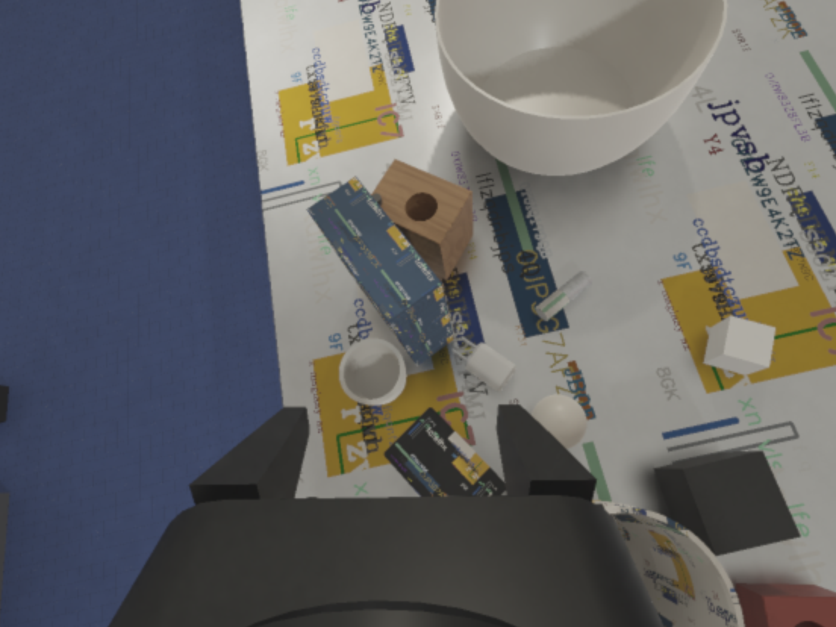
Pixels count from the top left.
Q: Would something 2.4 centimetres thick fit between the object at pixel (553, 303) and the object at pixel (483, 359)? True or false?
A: True
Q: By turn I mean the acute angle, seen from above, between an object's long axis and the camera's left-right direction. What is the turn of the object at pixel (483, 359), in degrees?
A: 38
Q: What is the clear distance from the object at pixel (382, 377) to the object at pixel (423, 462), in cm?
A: 2.4
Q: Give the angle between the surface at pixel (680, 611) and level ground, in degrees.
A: 87
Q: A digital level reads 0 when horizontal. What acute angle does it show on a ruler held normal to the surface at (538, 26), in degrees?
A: 30
